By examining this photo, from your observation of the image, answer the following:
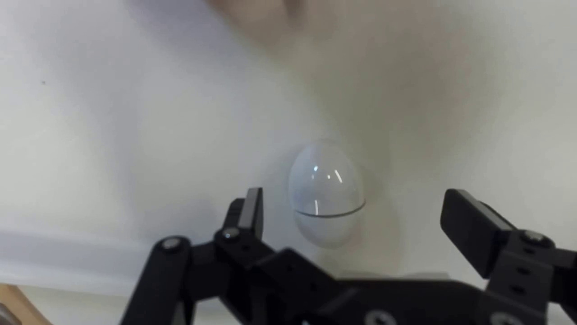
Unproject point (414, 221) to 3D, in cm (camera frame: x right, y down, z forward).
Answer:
(7.5, 3.5, 19.9)

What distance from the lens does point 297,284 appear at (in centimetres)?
8.6

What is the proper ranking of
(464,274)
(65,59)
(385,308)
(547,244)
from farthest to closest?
(464,274) → (65,59) → (547,244) → (385,308)

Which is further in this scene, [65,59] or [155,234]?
[155,234]

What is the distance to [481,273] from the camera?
0.132m

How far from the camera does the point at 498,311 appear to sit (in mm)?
75

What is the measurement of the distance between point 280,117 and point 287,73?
0.076ft

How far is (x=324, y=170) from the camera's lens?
16.7cm

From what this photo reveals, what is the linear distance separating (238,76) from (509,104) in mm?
150

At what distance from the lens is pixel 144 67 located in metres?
0.166

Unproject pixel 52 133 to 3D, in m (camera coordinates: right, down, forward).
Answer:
(-0.123, -0.016, 0.172)

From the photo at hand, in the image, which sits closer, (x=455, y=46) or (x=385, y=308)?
(x=385, y=308)

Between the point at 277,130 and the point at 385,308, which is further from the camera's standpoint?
the point at 277,130

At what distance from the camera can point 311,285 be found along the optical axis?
0.282ft

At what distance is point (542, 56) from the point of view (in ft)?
0.588

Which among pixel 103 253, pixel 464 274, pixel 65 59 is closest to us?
pixel 65 59

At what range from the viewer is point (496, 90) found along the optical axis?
0.182 metres

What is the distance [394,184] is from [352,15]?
9.5cm

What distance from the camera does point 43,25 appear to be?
0.159m

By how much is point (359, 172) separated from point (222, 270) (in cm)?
10.2

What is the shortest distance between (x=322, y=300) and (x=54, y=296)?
0.194 meters

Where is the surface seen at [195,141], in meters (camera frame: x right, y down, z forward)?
(-0.050, -0.012, 0.178)

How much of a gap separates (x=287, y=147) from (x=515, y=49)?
13.3 cm
